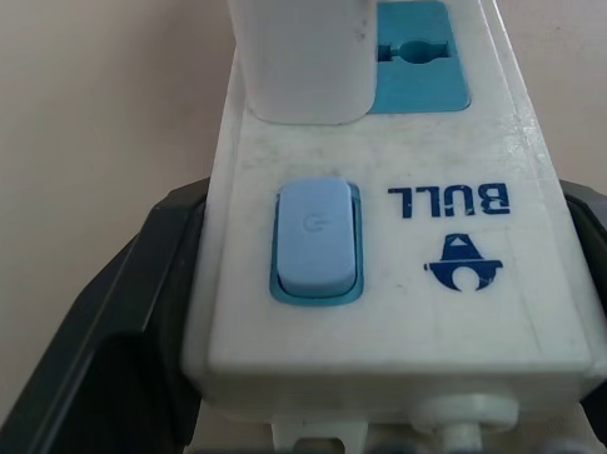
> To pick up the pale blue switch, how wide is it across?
1.1 centimeters
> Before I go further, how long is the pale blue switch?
1.8 centimeters
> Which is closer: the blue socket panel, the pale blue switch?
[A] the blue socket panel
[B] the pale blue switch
B
